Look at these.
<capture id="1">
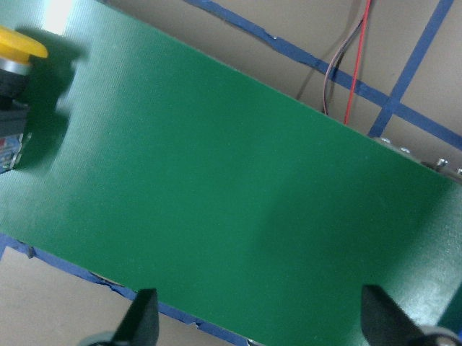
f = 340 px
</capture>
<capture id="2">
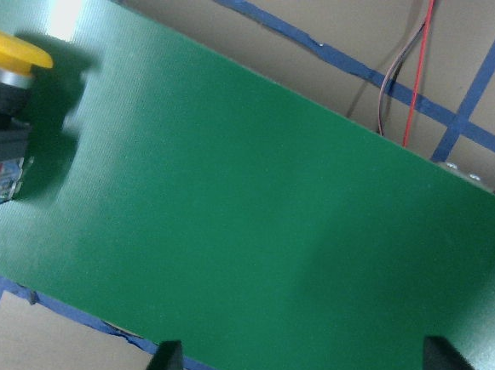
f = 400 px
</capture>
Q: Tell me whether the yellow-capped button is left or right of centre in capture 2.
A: Left
